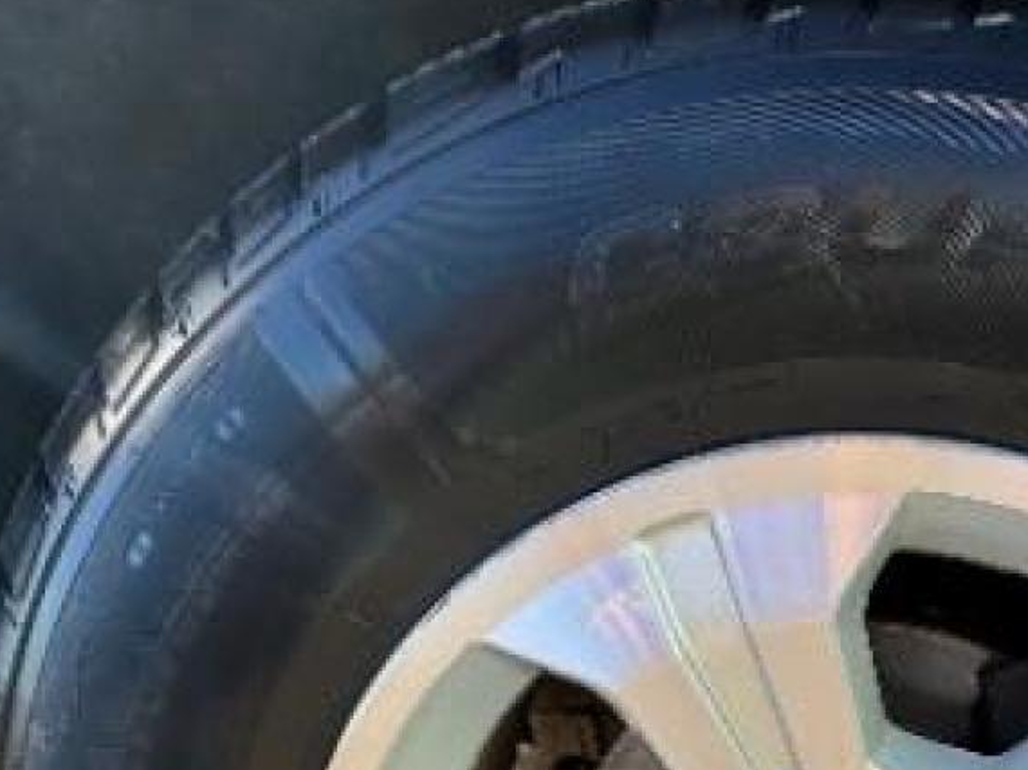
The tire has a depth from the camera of 1.27m.
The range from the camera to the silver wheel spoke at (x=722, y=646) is 1.31m.
